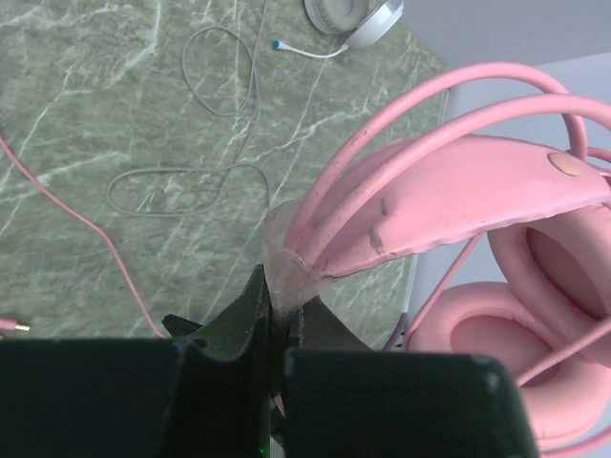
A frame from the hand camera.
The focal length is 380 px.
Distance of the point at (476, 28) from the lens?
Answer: 697 mm
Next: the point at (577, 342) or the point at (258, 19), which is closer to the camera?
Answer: the point at (577, 342)
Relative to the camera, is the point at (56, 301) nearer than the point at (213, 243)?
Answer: yes
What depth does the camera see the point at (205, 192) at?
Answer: 503 mm
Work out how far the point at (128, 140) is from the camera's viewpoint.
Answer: 431 mm
